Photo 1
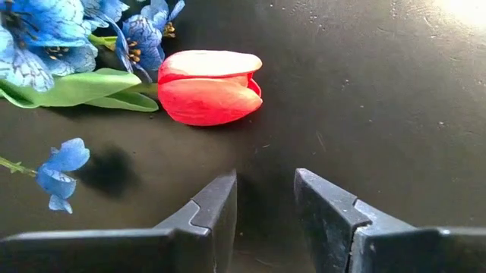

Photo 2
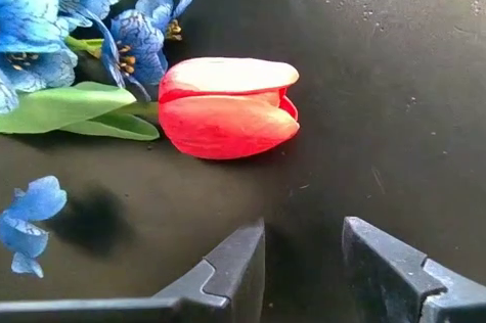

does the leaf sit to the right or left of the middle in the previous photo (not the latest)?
left
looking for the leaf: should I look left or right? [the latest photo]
left
